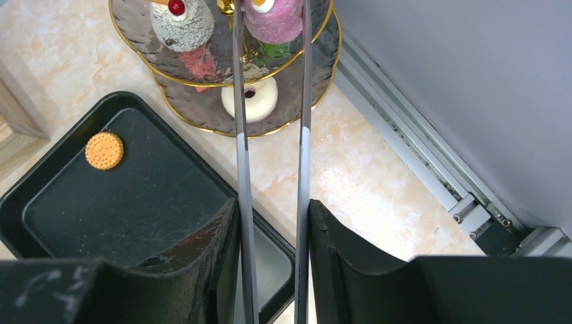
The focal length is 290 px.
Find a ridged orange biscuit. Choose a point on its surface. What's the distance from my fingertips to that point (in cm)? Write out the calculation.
Where the fingertips would meet: pixel (278, 204), depth ≈ 14.9 cm
Ridged orange biscuit: pixel (104, 148), depth ≈ 37.1 cm
Forward = object depth − fingertip depth = 37.1 − 14.9 = 22.2 cm
Right of the fingertips ≈ -23.0 cm
Down from the fingertips ≈ -4.0 cm
Straight-line distance = √(forward² + right² + down²) = √(22.2² + (-23.0)² + (-4.0)²) = 32.2 cm
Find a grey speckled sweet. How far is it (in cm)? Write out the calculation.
Position in the image: (185, 34)
Opposite edges: (153, 30), (214, 22)
Span in pixels = √((214 − 153)² + (30 − 22)²) = 62 px
Physical span ≈ 5.3 cm
Distance = focal length × physical span / span in pixels = 290 × 5.3 / 62 = 24.8 cm
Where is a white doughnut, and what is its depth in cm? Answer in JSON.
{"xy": [261, 102], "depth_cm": 34.8}
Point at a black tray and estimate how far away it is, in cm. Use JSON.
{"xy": [80, 212], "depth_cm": 37.6}
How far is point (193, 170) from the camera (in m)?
0.376
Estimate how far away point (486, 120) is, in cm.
32.5
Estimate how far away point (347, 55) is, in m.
0.412
